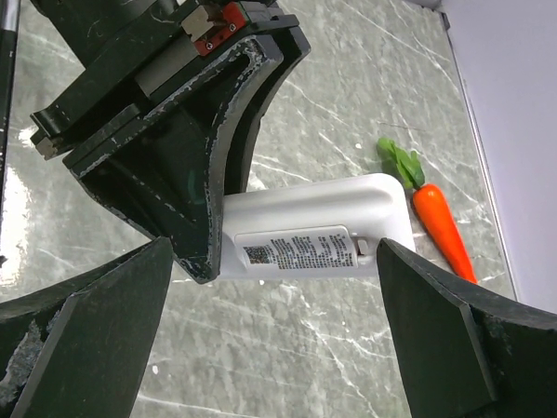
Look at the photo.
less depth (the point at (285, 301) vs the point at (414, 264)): point at (414, 264)
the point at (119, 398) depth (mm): 106
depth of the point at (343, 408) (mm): 433
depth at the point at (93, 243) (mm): 369
